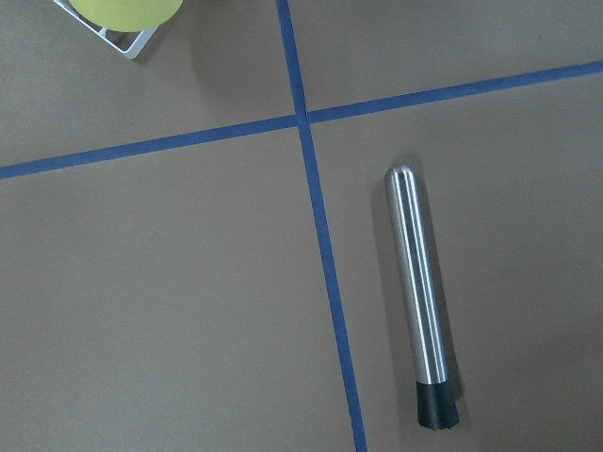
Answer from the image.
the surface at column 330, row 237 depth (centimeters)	36.1
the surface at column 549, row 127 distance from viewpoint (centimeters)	36.1
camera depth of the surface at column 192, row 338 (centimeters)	36.2
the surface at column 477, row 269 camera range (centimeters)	36.3
